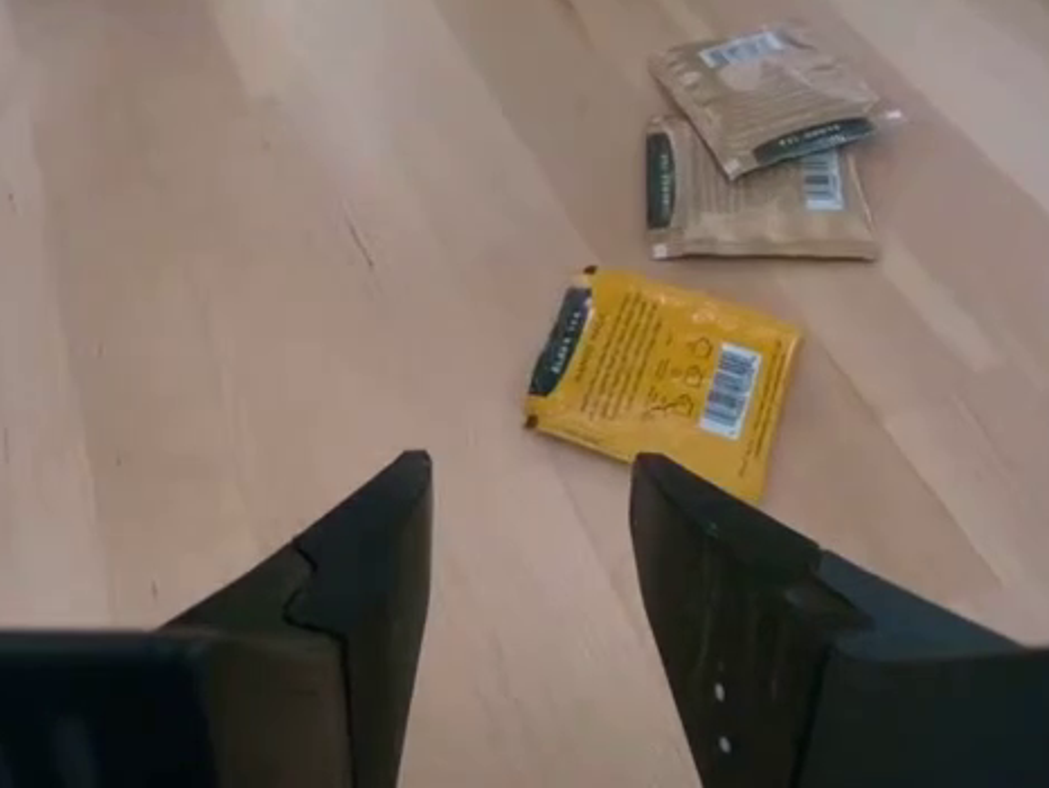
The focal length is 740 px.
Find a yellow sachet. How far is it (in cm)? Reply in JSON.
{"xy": [662, 363], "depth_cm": 23.2}
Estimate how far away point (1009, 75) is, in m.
0.272
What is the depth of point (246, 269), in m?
0.275
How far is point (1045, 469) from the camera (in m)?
0.208
